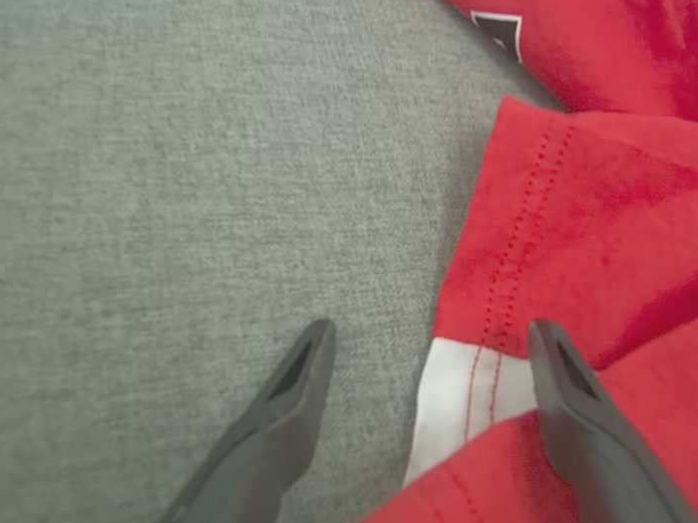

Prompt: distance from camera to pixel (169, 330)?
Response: 3.7 in

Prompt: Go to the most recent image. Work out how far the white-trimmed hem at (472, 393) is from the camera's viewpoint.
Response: 3.8 in

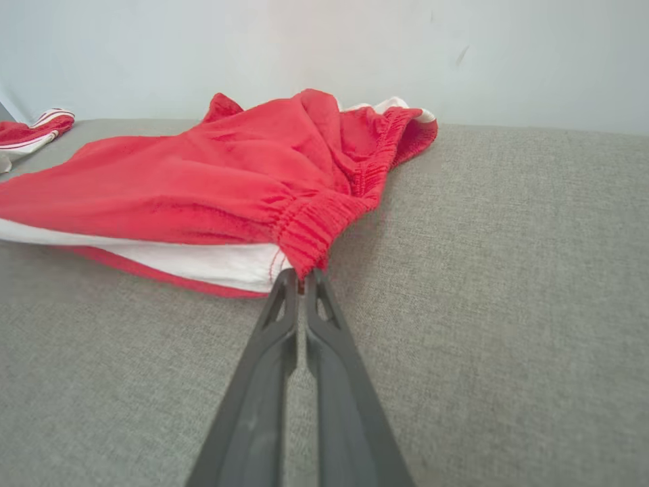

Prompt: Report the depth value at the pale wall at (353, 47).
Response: 14.9 in

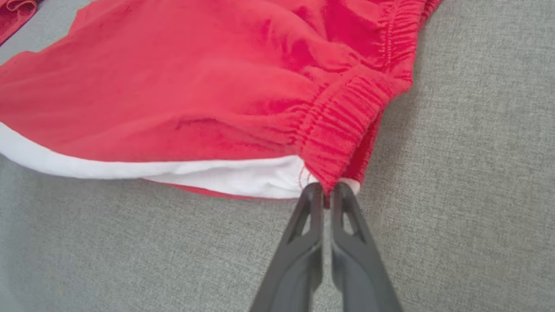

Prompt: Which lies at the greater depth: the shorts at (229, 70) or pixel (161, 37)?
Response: pixel (161, 37)

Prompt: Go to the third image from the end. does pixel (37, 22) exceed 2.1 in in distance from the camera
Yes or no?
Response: yes

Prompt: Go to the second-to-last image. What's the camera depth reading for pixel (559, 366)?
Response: 4.6 in

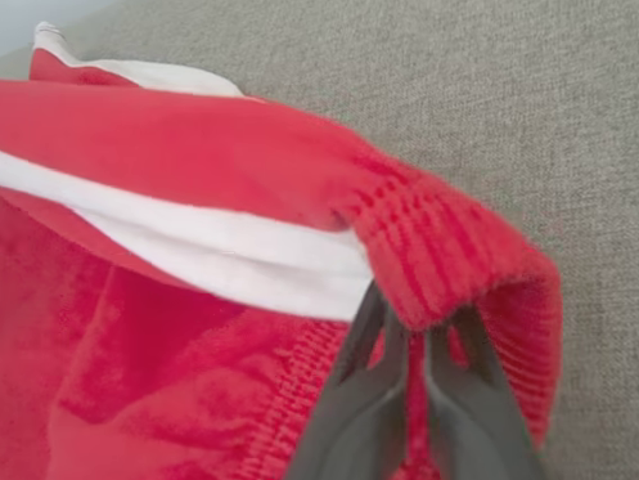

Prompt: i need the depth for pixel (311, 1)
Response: 9.5 in

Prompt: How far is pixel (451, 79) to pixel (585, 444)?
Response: 4.2 in

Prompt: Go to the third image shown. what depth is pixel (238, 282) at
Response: 6.2 in

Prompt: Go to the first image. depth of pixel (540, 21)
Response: 4.9 in

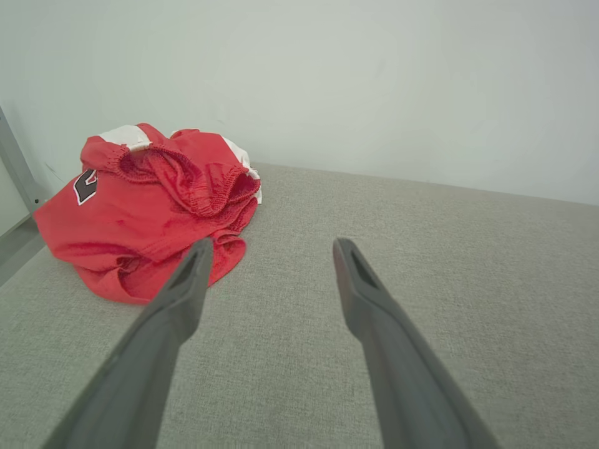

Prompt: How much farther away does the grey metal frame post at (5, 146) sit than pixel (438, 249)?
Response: 10.5 in

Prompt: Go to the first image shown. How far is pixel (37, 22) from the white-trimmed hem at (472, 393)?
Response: 4.7 in

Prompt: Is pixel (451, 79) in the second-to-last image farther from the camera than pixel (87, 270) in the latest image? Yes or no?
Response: no

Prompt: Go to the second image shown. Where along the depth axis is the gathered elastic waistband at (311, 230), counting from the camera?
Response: 4.8 in

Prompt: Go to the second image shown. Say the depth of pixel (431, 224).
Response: 6.8 in

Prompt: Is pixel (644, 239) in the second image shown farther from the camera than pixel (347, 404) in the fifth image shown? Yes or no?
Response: no

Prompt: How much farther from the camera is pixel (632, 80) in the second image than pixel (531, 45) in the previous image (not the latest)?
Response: 5.2 in

